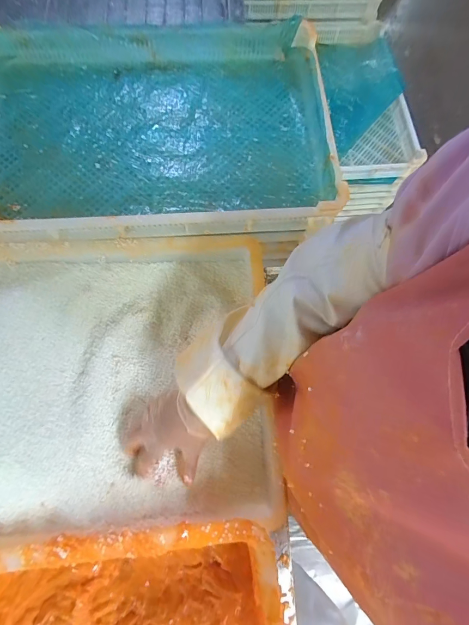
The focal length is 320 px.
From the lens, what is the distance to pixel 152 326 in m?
0.530

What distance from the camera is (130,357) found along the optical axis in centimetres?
50.2

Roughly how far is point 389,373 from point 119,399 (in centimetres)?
39.5

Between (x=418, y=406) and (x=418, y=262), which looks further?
(x=418, y=262)

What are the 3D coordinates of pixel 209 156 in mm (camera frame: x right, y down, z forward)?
(-41, -256, 547)

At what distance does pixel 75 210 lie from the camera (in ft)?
1.673

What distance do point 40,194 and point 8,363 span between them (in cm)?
26.8

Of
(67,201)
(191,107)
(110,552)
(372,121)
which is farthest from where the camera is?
(372,121)

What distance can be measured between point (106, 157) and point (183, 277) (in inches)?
9.11

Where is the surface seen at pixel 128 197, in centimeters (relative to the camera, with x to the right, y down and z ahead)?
(-16.9, -18.1, 52.2)

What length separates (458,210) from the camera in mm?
204

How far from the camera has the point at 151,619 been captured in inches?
14.95

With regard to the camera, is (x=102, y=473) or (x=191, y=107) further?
(x=191, y=107)

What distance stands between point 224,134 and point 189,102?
0.094m

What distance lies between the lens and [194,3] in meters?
0.877

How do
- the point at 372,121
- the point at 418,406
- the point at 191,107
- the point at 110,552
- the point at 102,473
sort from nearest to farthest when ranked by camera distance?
the point at 418,406 → the point at 110,552 → the point at 102,473 → the point at 191,107 → the point at 372,121

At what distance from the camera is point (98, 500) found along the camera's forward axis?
0.403 m

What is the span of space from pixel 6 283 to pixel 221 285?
0.327m

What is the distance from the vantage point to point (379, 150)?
1.000 metres

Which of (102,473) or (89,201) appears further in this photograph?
(89,201)

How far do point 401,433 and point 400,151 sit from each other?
1.068m

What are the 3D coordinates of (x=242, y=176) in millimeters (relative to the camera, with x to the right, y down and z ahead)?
(12, -221, 541)

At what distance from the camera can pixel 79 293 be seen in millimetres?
521
